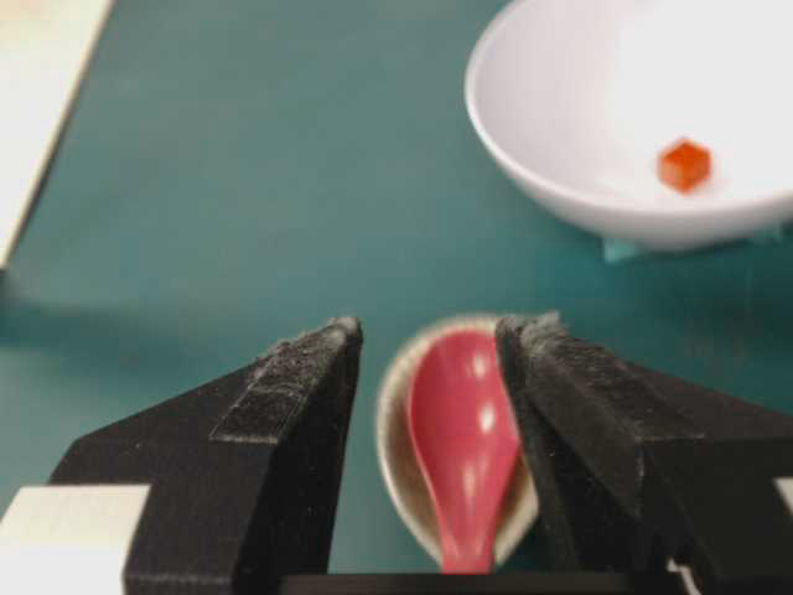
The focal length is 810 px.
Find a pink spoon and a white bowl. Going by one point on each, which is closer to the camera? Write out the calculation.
Pink spoon: at (464, 434), depth ≈ 25.7 cm
White bowl: at (582, 87), depth ≈ 34.7 cm
Comparison: 25.7 < 34.7
Answer: pink spoon
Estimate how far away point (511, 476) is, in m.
0.249
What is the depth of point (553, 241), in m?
0.334
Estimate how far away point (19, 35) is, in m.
0.554
